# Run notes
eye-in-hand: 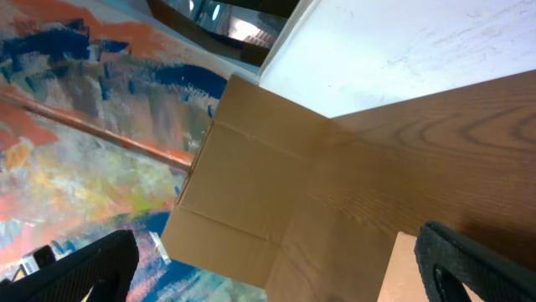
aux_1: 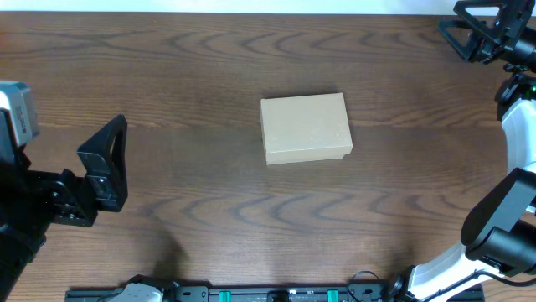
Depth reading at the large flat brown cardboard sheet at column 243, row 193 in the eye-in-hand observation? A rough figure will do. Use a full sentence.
The large flat brown cardboard sheet at column 243, row 193 in the eye-in-hand observation is at a depth of 118 cm.
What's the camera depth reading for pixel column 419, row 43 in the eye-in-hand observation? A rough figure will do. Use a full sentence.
Measured from the camera, pixel column 419, row 43 in the eye-in-hand observation is 49 cm away.
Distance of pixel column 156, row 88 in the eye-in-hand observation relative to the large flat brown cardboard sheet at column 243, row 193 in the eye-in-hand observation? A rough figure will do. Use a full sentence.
The distance of the large flat brown cardboard sheet at column 243, row 193 in the eye-in-hand observation from pixel column 156, row 88 in the eye-in-hand observation is about 57 cm.
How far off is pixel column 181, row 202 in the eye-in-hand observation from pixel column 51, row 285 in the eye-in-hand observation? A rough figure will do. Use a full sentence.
The segment joining pixel column 51, row 285 in the eye-in-hand observation and pixel column 181, row 202 in the eye-in-hand observation has a length of 113 cm.
